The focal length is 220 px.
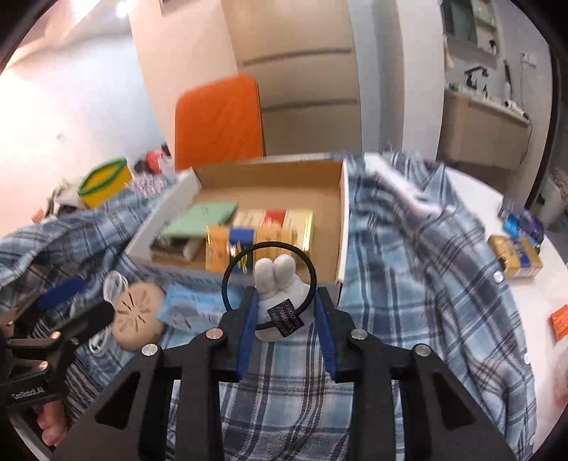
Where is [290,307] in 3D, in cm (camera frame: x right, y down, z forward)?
(0.4, 3.6, 10.8)

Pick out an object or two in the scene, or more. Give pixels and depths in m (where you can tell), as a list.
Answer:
- plaid shirt (419,284): 0.165 m
- dark tag (284,317): 0.107 m
- cardboard box (341,227)
- table (533,301)
- small white plush toy (275,284): 0.114 m

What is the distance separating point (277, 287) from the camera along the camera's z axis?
0.114 metres

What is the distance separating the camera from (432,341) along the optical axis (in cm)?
13.2

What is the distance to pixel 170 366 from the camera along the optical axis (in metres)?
0.061

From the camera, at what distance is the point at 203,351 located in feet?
0.214

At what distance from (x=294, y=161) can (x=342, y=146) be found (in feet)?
2.685

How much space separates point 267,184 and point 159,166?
8.231ft

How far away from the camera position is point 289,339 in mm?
162

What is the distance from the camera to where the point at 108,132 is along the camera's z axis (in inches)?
74.08

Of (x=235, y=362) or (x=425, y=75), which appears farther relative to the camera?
(x=425, y=75)

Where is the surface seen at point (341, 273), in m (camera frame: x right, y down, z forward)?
(0.042, 0.026, 0.153)

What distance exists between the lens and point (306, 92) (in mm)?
806

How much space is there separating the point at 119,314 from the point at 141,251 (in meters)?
0.086

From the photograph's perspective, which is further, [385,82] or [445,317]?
[385,82]

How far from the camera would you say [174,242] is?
0.237m

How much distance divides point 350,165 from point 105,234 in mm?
424

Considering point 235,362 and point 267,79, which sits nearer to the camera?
point 235,362
